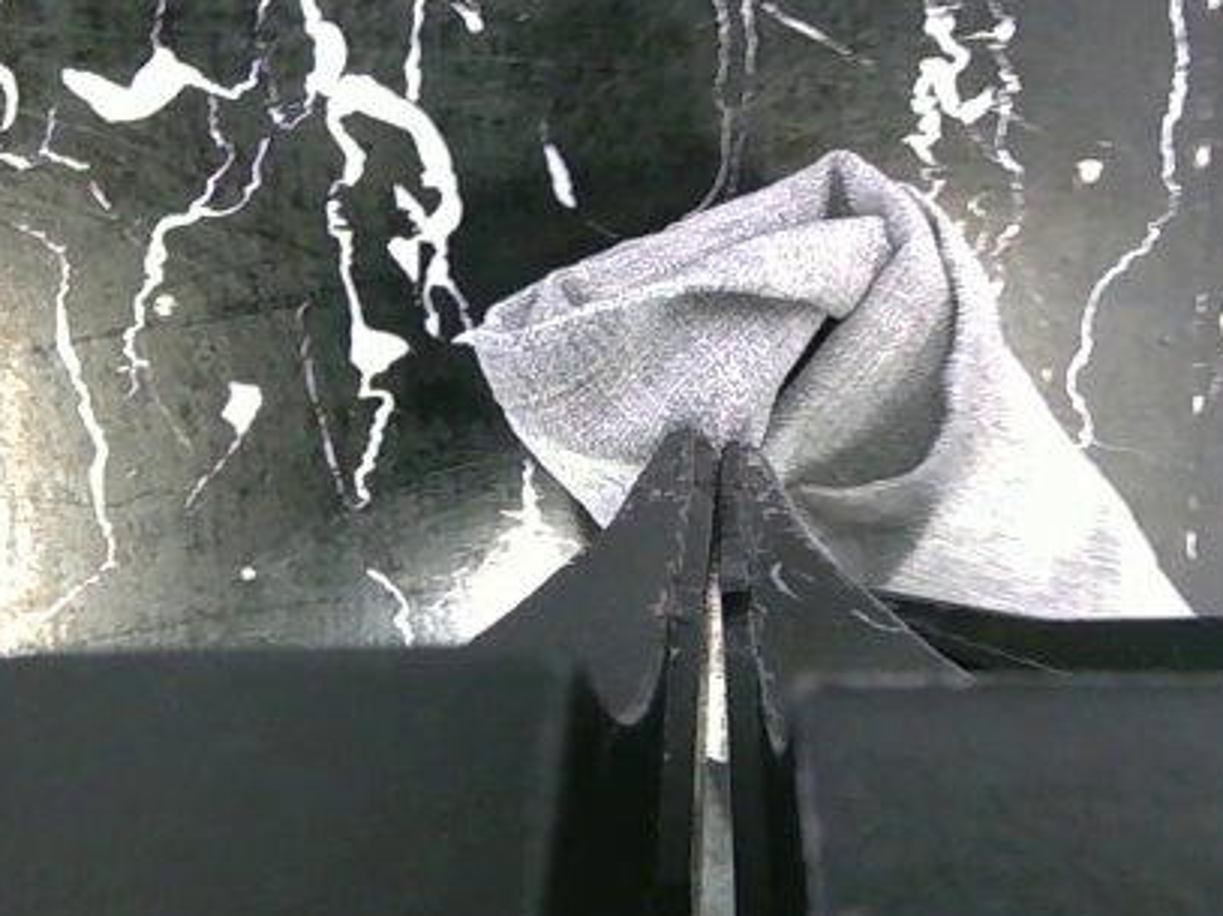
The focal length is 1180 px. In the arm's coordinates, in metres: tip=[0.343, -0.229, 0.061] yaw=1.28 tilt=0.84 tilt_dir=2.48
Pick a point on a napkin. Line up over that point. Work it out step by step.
Napkin: at (812, 340)
Going straight down, the gripper lands at: (616, 408)
Offset right in the picture ≈ 0.018 m
Offset up in the picture ≈ 0.015 m
Picture right, in the arm's axes = (cos(yaw), sin(yaw)) = (cos(1.28), sin(1.28)) = (0.287, 0.958)
Picture up, in the arm's axes = (-sin(yaw), cos(yaw)) = (-0.958, 0.287)
Move = offset right · picture right + offset up · picture up = 0.018 · (0.287, 0.958) + 0.015 · (-0.958, 0.287) = (-0.009, 0.022) m
New position = tip + move = (0.343, -0.229) + (-0.009, 0.022) = (0.334, -0.207) m
Distance to move = √((-0.009)² + 0.022²) = 0.024 m
Lined up already (within 0.02 m)? 0.024 ≥ 0.02, so no
